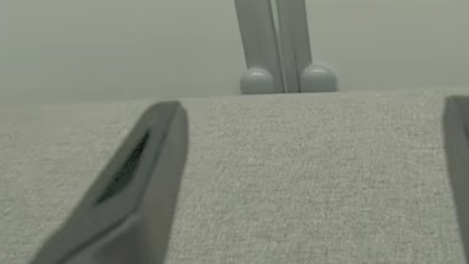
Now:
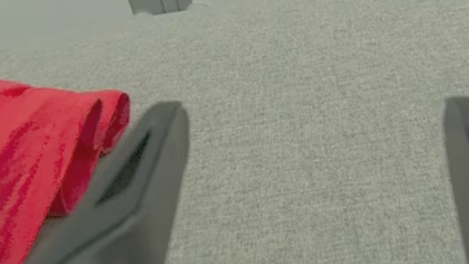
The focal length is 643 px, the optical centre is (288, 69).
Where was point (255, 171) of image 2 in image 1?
out of view
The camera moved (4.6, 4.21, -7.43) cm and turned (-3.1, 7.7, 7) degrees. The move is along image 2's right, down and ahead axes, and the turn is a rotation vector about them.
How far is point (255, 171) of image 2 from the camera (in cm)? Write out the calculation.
Same point in image 1: out of view, so can't triangulate
Depth ≈ 28.0 cm
